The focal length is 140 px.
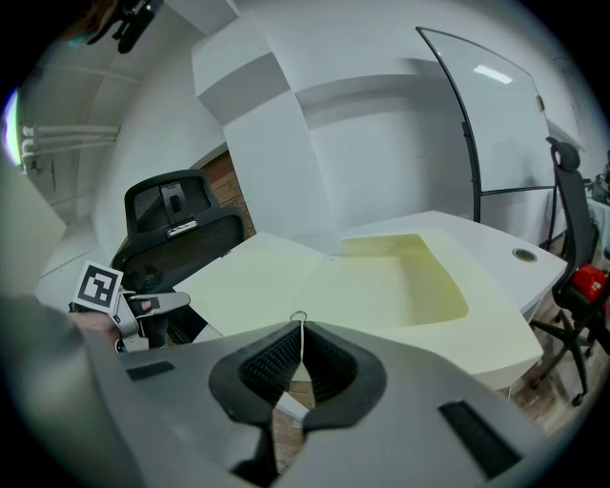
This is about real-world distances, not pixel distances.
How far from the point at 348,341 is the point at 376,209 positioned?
82.8 centimetres

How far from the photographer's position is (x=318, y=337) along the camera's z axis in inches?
3.21

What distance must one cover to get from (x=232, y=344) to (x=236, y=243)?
58.3cm

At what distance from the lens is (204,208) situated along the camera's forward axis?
0.444 meters

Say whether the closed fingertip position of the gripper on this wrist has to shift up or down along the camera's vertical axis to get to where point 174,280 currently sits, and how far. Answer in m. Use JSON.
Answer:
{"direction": "down", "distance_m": 0.060}

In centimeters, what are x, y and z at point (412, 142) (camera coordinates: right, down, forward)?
(58.8, -57.6, 57.4)

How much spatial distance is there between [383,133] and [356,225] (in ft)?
1.762

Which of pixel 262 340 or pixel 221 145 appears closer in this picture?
pixel 262 340

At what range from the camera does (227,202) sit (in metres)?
0.886

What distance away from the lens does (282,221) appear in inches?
27.55

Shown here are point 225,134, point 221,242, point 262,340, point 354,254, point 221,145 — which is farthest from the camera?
point 221,145

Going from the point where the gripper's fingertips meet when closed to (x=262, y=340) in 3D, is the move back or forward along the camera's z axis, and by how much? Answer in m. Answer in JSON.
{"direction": "back", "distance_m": 0.035}

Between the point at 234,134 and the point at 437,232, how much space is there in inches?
37.27

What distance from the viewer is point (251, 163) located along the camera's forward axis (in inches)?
24.33

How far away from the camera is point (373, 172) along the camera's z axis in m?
0.686

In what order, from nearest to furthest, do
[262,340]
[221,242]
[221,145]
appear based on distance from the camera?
[262,340] < [221,242] < [221,145]

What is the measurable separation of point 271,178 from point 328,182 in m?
0.313

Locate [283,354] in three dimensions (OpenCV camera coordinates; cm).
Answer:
(-1.3, 6.7, 7.8)

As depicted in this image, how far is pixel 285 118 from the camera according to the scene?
516mm

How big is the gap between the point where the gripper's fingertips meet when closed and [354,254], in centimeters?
29.8

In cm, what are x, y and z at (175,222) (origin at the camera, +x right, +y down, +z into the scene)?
(-36.5, -7.1, 32.4)

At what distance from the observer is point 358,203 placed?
0.761m

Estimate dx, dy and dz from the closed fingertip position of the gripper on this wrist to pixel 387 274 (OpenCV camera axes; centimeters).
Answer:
(18.0, 0.3, 16.9)

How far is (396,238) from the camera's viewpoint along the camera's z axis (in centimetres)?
28.9

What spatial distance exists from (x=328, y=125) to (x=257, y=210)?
0.596 metres

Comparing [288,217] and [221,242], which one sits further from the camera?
[288,217]

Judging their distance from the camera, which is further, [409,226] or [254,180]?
[254,180]
